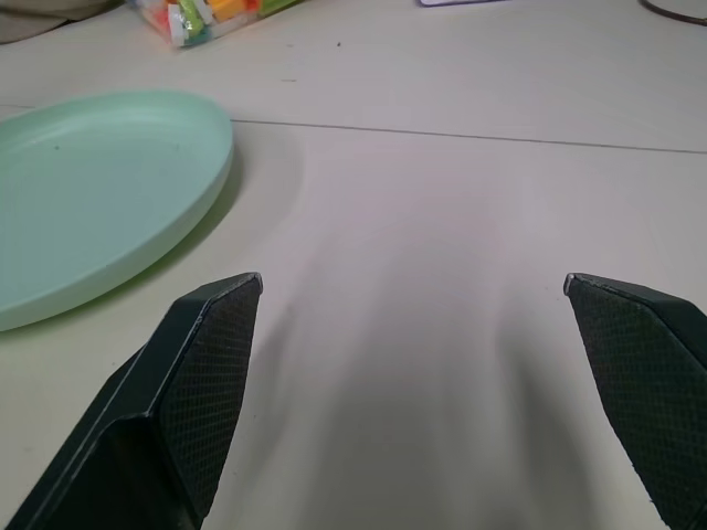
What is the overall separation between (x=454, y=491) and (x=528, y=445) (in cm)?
2.5

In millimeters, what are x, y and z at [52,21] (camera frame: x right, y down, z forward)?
(-356, -294, 519)

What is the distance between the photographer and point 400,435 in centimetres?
12.9

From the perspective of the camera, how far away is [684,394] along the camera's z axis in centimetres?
6.5

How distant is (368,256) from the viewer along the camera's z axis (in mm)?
184

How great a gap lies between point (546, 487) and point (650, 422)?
5.0cm

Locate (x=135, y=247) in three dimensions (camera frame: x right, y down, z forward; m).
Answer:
(-0.082, -0.007, 0.167)

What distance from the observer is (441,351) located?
14.7 cm

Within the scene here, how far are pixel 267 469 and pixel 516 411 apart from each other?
0.245ft

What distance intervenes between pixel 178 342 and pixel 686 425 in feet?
0.257

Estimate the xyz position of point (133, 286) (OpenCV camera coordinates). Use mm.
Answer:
(-92, 9, 186)

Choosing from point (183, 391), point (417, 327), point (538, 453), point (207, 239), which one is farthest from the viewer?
point (207, 239)

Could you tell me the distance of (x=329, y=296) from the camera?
17.0 centimetres

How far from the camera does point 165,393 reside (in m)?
0.060

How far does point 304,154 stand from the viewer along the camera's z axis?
0.250 meters

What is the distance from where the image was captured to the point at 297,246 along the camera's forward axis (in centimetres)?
19.4

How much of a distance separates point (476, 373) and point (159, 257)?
5.21 inches

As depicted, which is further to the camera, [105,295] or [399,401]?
[105,295]

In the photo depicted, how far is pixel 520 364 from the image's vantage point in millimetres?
139

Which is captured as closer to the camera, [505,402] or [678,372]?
[678,372]

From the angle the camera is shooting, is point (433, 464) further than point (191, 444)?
Yes

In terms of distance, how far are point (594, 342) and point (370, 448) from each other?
0.225 feet

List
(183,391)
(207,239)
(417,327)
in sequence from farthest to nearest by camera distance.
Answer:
1. (207,239)
2. (417,327)
3. (183,391)
